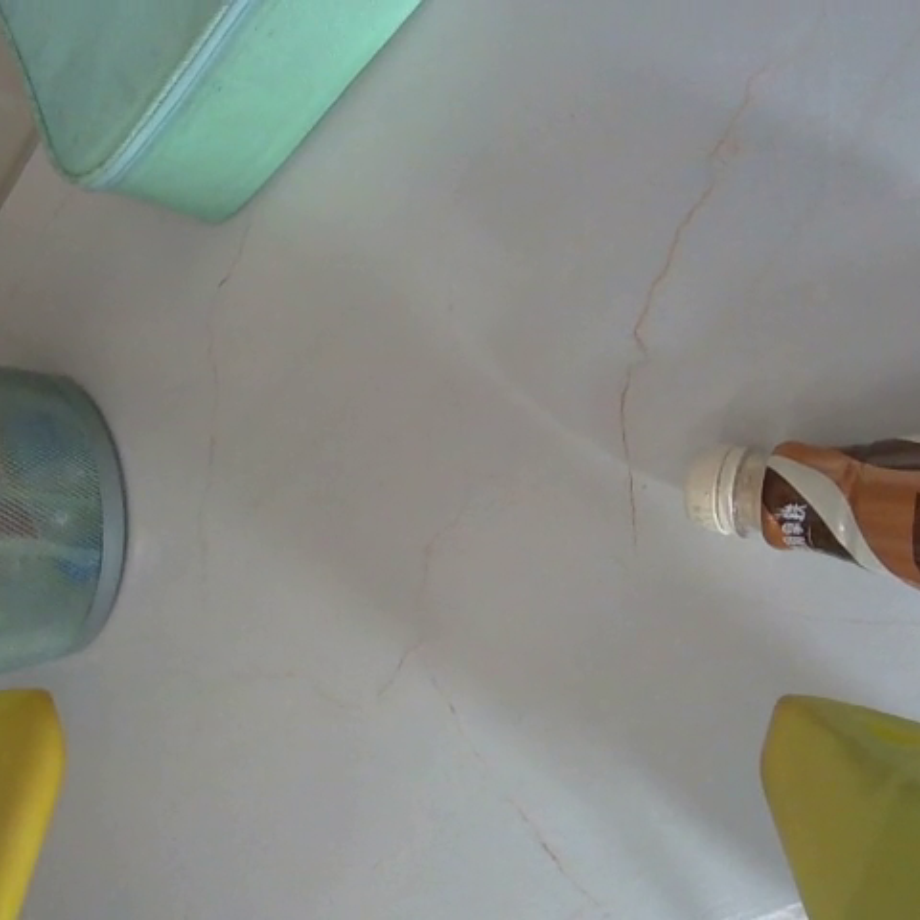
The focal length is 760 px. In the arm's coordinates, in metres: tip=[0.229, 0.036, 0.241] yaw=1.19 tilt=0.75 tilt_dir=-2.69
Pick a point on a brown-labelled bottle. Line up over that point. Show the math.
Brown-labelled bottle: pixel (886, 506)
Where the gripper would land: (758, 559)
Error right in the image: about 0.043 m
Error up in the image: about 0.022 m
Image right, in the arm's axes = (cos(yaw), sin(yaw)) = (cos(1.19), sin(1.19)) = (0.372, 0.928)
Image up, in the arm's axes = (-sin(yaw), cos(yaw)) = (-0.928, 0.372)
Move = error right * image right + error up * image up = 0.043 * (0.372, 0.928) + 0.022 * (-0.928, 0.372) = (-0.004, 0.048) m
New position = tip + move = (0.229, 0.036) + (-0.004, 0.048) = (0.225, 0.084) m
Length of the move = sqrt((-0.004)^2 + 0.048^2) = 0.048 m
Lined up to begin with (within 0.02 m)? 0.048 >= 0.02, so no
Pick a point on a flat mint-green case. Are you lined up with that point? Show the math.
Flat mint-green case: pixel (198, 87)
Where the gripper would land: (758, 559)
Error right in the image: about -0.227 m
Error up in the image: about 0.211 m
Image right, in the arm's axes = (cos(yaw), sin(yaw)) = (cos(1.19), sin(1.19)) = (0.372, 0.928)
Image up, in the arm's axes = (-sin(yaw), cos(yaw)) = (-0.928, 0.372)
Move = error right * image right + error up * image up = -0.227 * (0.372, 0.928) + 0.211 * (-0.928, 0.372) = (-0.280, -0.132) m
New position = tip + move = (0.229, 0.036) + (-0.280, -0.132) = (-0.051, -0.096) m
Length of the move = sqrt((-0.280)^2 + (-0.132)^2) = 0.310 m
Lined up (within 0.02 m)? 0.310 >= 0.02, so no
